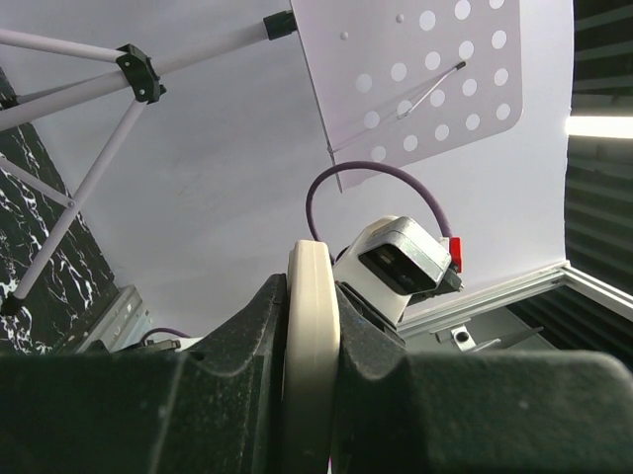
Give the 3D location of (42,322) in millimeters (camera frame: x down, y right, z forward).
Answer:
(111, -360, 516)

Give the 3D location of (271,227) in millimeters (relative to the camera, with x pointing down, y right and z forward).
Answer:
(-25, -76, 779)

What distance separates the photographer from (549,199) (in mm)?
823

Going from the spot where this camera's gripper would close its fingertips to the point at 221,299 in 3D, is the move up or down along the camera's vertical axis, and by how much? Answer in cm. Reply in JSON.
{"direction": "down", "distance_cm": 10.9}

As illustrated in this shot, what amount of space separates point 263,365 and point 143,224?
74.9cm

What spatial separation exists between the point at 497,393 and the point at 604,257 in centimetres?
294.8

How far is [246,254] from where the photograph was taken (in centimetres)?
79.4

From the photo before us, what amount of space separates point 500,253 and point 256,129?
0.59 metres

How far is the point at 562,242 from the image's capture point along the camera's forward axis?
2.844ft

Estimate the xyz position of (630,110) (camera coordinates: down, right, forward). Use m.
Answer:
(-0.665, 1.639, 1.953)

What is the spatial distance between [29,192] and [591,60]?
2633 millimetres

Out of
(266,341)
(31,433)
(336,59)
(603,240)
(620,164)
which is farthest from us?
(603,240)

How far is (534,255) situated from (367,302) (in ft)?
2.56

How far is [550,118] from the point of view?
75.3cm

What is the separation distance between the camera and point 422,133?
18.87 inches

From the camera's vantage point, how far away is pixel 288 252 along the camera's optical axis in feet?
2.64

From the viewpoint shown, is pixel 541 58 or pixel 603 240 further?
pixel 603 240

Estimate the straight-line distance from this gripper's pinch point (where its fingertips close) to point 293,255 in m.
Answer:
0.02

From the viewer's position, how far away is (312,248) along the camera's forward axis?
0.13 meters

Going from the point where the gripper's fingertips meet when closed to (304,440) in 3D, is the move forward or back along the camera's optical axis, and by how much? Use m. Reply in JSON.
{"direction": "back", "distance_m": 0.067}

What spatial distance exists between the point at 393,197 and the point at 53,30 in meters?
0.66

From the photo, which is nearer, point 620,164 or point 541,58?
point 541,58

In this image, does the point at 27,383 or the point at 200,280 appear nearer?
the point at 27,383

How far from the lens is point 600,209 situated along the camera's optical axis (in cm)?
228.5

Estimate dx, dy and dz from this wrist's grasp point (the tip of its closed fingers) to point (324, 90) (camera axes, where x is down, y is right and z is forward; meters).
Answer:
(-0.185, 0.019, 0.281)

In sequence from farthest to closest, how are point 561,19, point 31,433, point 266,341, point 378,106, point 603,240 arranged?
point 603,240, point 561,19, point 378,106, point 266,341, point 31,433

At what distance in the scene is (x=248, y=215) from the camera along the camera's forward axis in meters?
0.76
